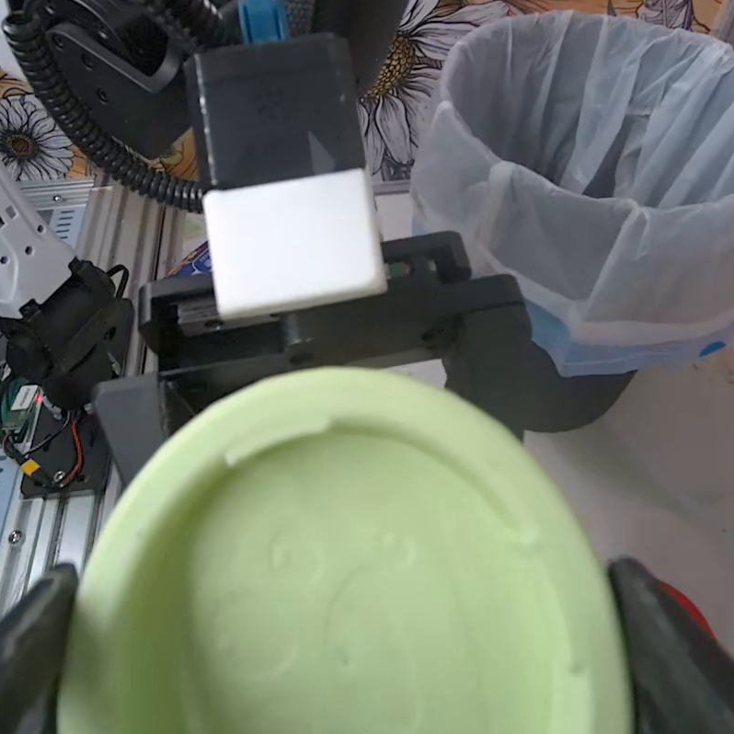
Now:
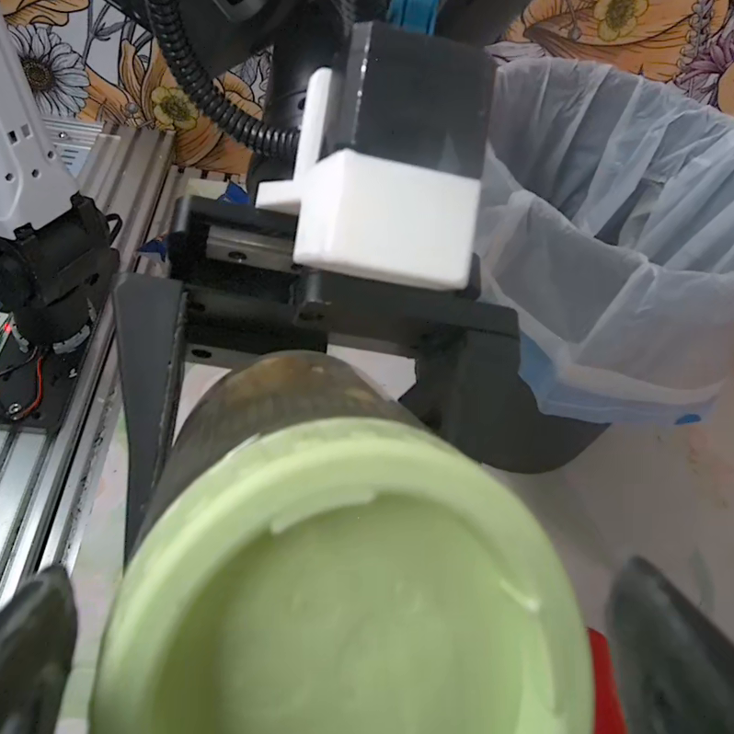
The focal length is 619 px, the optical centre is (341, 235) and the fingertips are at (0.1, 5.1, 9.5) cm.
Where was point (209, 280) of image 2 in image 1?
[202, 357]
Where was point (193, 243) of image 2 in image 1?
[165, 327]
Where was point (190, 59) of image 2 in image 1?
[103, 140]
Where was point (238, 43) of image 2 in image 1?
[169, 109]
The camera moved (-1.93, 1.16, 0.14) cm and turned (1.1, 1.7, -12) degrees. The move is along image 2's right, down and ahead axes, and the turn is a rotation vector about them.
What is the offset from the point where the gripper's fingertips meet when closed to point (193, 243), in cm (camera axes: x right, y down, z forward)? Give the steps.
Same point in image 1: (165, 327)
Lens distortion: small
With the camera's turn undone = (165, 327) rotated by (-1.1, -1.7, 12) degrees = (128, 299)
Disparity in x = 128 - 193 = -65 px
Pixels from centre = 128 - 341 = -213 px
Depth = (focal length * move right - pixels from centre * move ahead) / disparity = (619 * (-1.93) - (-213) * 0.14) / (-65) = (-1194.67 - (-29.82)) / (-65) = -1164.85 / (-65) = 17.9 cm
Right of the camera = (x - centre x) * depth / focal length = (193 - 341) * 17.9 / 619 = -4.3 cm
Down from the camera = (y - centre y) * depth / focal length = (243 - 235) * 17.9 / 619 = 0.2 cm
Offset = (right, down, depth) - fingertips = (-4.3, 0.2, 17.9) - (0.1, 5.1, 9.5) = (-4.4, -4.9, 8.4) cm
Between the fingers? no
